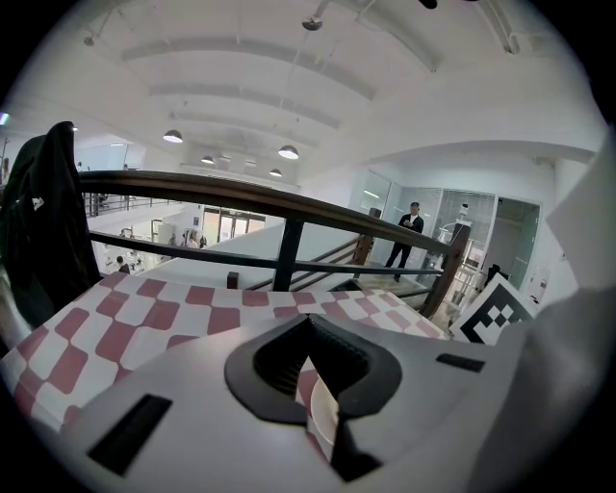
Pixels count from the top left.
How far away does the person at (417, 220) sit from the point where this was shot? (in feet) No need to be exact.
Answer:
7 ft
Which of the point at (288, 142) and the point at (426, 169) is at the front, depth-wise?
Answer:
the point at (426, 169)
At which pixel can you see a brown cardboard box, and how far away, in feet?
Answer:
I can't tell, because I don't see any brown cardboard box.
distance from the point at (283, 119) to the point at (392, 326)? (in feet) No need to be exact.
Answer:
13 ft
